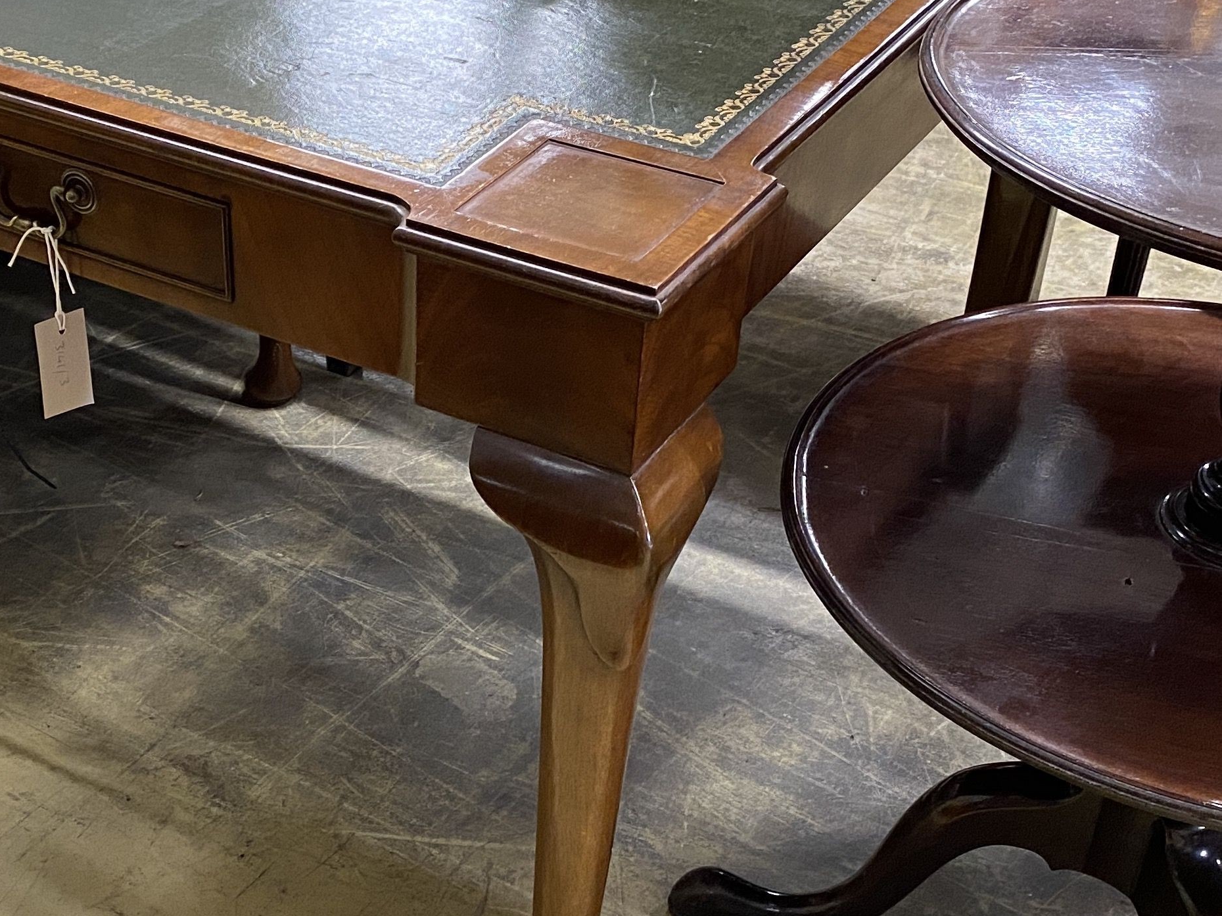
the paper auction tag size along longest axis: 0.07 m.
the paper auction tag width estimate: 0.03 m.
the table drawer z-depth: 1.93 m.
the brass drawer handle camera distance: 1.90 m.
